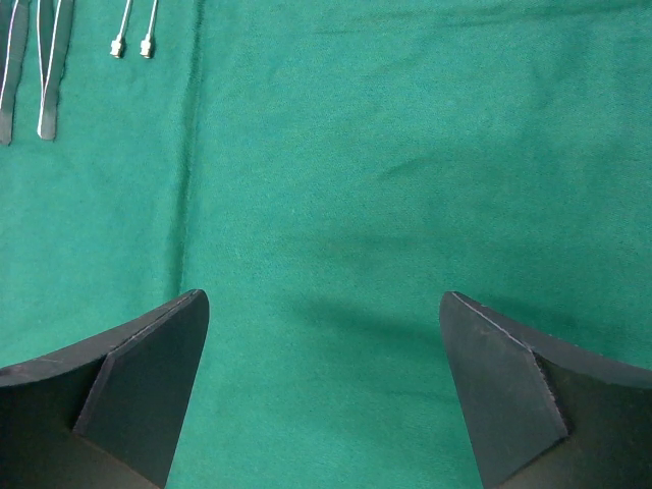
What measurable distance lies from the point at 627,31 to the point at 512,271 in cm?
11.3

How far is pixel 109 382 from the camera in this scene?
8.4 cm

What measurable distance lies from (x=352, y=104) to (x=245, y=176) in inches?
2.79

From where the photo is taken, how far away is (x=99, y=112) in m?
0.25

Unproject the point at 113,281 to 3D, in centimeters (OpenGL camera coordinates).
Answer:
(-13.4, -2.5, -25.4)

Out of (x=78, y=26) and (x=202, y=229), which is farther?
(x=78, y=26)

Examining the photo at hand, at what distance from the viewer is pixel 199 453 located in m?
0.24

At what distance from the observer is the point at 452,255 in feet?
0.64

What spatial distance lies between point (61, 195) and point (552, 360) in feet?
0.96

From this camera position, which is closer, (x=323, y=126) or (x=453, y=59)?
(x=453, y=59)

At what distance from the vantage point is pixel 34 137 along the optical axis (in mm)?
269

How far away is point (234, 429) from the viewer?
0.763 ft

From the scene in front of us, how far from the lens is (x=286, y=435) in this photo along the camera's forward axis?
22.3 cm

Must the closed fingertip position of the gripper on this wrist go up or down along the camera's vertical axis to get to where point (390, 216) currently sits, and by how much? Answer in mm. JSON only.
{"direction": "up", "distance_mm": 32}

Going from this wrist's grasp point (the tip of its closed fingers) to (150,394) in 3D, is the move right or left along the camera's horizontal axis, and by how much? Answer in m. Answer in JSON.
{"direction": "left", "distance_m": 0.042}

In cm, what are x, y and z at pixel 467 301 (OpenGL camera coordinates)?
(4.5, -1.8, -12.6)

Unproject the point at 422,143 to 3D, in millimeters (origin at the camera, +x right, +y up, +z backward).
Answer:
(48, 49, -196)

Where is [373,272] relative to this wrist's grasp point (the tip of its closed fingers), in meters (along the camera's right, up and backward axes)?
(0.028, 0.004, -0.056)

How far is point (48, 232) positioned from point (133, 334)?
222 mm

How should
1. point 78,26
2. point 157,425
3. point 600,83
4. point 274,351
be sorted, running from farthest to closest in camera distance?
point 78,26 > point 274,351 > point 600,83 > point 157,425

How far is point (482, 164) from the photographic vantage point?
0.19 metres

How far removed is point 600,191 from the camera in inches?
6.87

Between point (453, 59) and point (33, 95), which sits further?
point (33, 95)

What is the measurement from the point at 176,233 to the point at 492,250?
0.574 ft

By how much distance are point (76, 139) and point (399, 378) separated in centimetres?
24.8

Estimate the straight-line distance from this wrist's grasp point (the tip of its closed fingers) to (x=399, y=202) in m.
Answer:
0.08

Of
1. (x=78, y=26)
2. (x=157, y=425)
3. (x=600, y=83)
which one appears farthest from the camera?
(x=78, y=26)
